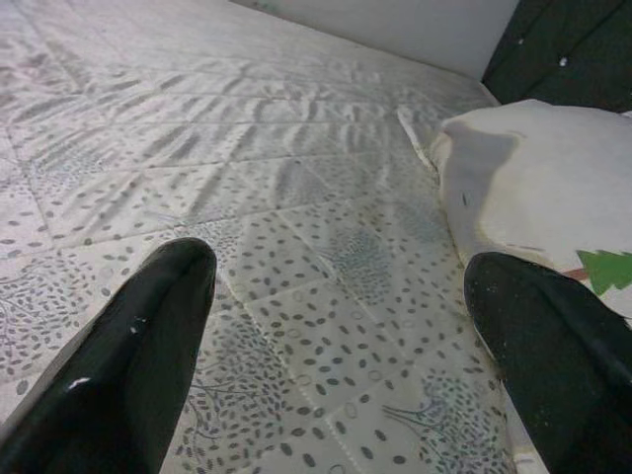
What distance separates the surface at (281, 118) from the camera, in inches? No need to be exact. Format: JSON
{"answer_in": 24}
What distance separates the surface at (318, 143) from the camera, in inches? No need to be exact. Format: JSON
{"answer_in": 23}
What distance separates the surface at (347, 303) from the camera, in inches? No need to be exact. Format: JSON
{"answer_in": 13}
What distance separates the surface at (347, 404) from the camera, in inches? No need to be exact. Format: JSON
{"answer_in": 10}
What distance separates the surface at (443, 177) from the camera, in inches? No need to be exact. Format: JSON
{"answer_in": 22}
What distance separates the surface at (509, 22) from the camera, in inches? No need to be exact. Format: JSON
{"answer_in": 46}
